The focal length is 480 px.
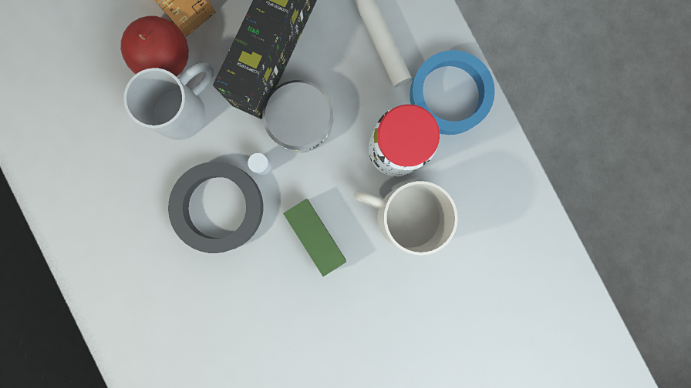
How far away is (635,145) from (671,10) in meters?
0.449

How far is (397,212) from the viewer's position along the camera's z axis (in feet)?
1.983

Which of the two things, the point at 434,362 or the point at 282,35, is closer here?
the point at 282,35

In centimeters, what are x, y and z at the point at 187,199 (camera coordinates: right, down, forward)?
(-19.4, 0.7, 59.6)

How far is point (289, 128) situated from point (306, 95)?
46 millimetres

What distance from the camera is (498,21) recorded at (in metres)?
1.520

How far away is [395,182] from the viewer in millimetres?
610

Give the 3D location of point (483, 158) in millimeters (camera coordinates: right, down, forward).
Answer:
(175, -46, 614)

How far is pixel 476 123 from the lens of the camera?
1.940ft

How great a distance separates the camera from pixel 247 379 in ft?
1.956

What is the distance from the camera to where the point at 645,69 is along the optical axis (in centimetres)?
152.2

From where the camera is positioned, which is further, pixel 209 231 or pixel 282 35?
pixel 209 231

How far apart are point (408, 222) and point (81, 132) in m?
0.424

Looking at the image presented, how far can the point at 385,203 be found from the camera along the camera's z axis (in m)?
0.537

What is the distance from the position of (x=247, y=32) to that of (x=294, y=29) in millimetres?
79

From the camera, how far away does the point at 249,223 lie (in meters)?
0.581

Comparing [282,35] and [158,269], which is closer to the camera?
[282,35]
